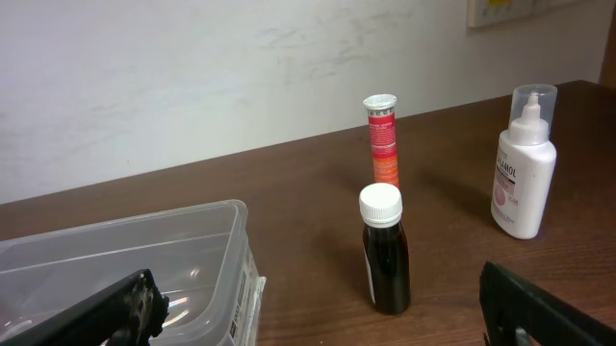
To push the white cap at pixel (x=379, y=195) toward the white bottle at pixel (x=526, y=152), should I put my hand on the right or left side of the white cap at pixel (x=379, y=195), as seen from the camera?
left
Suppose a gust pushed the white cap at pixel (x=379, y=195) rightward in the camera's view. Would that bring it nearer to the white bottle at pixel (x=526, y=152) side to side?
yes
